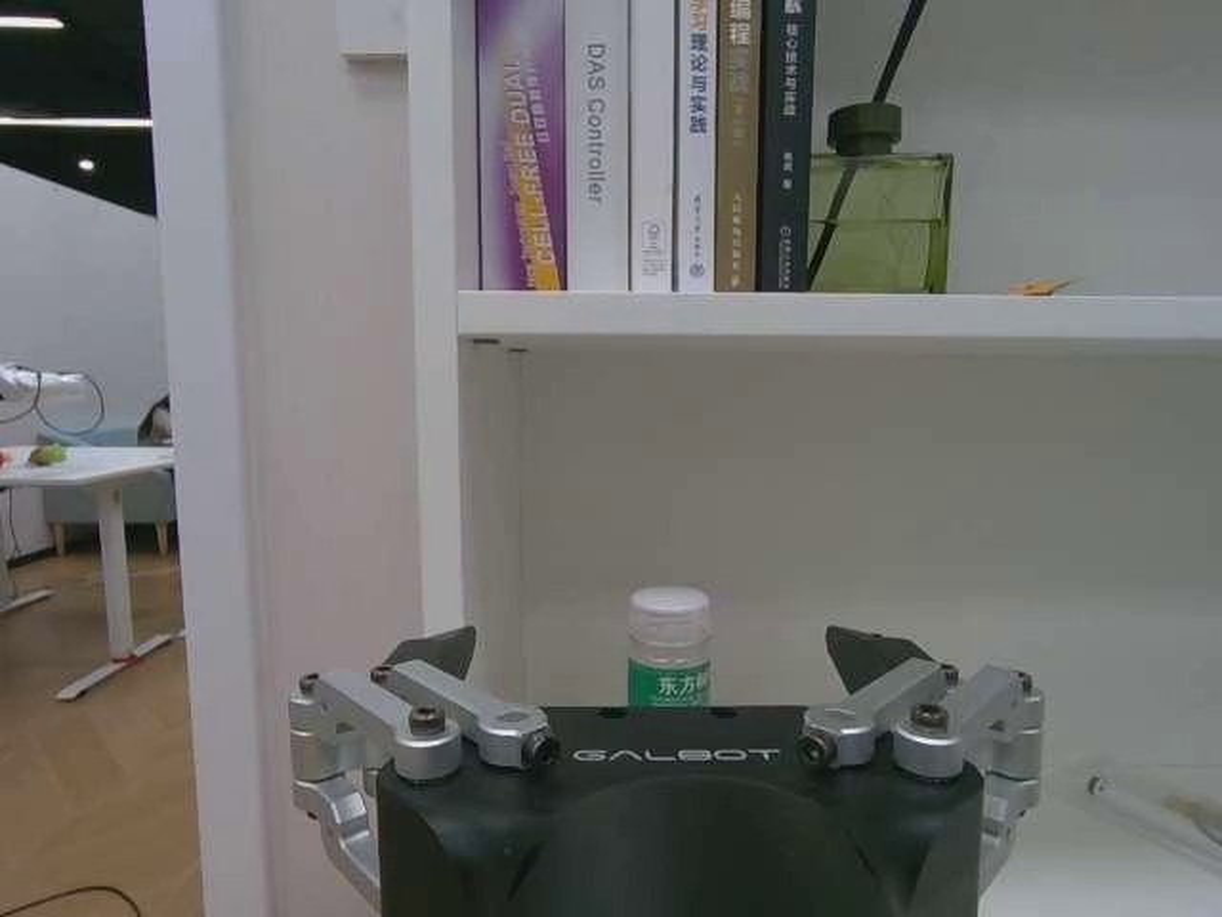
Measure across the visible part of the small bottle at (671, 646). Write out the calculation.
True size ≈ 3.8 cm
Edges: (629, 646), (709, 646)
Apparent size = 709 - 629 = 80 px
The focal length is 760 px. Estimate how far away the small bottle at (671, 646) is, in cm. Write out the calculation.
Distance from the camera = focal length * true size / apparent size = 760 * 3.8 / 80 = 36.1 cm
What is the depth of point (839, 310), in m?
0.317
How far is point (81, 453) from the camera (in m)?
3.043
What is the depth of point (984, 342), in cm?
35.1
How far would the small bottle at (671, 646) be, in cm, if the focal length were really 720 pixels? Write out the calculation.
Distance from the camera = focal length * true size / apparent size = 720 * 3.8 / 80 = 34.2 cm
